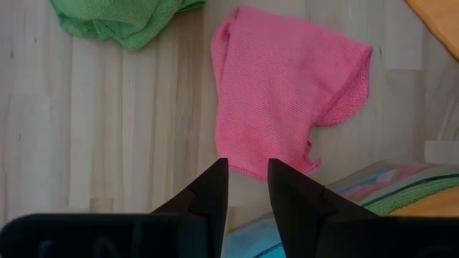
From the lens, the pink cloth is about 22.3 cm away.
From the lens, the green towel at [130, 21] is about 22.6 cm away.
Width-wise, the pink cloth comes in at 14.3 cm.
